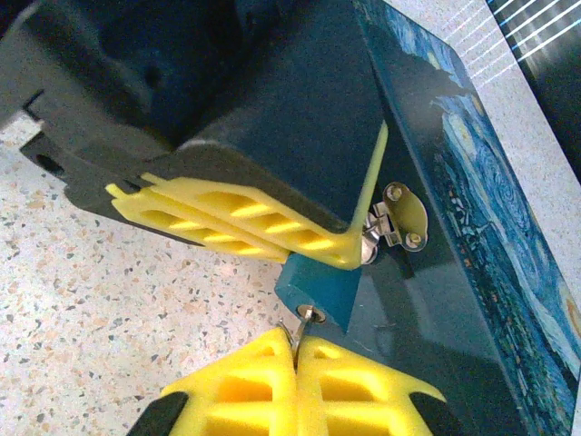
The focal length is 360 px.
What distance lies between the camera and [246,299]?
17.5 cm

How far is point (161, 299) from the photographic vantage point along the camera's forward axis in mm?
155

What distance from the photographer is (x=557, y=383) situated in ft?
0.435

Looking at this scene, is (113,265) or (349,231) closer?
(349,231)

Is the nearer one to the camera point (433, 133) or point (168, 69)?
point (168, 69)

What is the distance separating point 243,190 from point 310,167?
0.012 metres

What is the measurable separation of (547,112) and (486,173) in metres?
0.412

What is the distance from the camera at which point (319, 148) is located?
6.2 cm

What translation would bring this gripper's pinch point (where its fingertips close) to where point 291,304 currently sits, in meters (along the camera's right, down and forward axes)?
(-0.001, -0.012, 0.003)

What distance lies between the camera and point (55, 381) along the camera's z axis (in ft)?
0.421

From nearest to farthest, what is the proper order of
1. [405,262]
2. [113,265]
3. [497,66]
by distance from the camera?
[405,262] < [113,265] < [497,66]

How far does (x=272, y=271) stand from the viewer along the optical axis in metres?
0.186

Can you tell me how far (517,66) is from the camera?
17.96 inches

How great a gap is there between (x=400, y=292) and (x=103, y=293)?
11.7 cm

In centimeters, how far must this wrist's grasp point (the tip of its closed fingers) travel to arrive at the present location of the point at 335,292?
1.9

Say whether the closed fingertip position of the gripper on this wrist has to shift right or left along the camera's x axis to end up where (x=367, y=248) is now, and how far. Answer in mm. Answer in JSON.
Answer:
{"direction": "right", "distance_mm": 25}

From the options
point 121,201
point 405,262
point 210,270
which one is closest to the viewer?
point 121,201

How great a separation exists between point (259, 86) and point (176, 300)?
127 millimetres

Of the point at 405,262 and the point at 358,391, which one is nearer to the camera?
the point at 358,391

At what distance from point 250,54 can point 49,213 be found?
0.416 ft

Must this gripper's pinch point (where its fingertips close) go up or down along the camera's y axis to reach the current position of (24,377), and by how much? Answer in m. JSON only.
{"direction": "down", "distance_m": 0.020}

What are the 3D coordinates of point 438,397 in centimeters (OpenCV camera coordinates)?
(2.6, 3.0, 6.1)

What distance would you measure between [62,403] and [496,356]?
15.0 cm

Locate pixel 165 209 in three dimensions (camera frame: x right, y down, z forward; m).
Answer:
(-0.026, -0.003, 0.072)

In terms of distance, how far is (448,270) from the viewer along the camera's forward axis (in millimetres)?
116

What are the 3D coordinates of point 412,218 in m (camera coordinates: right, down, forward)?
(0.040, -0.001, 0.117)

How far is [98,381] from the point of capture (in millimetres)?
135
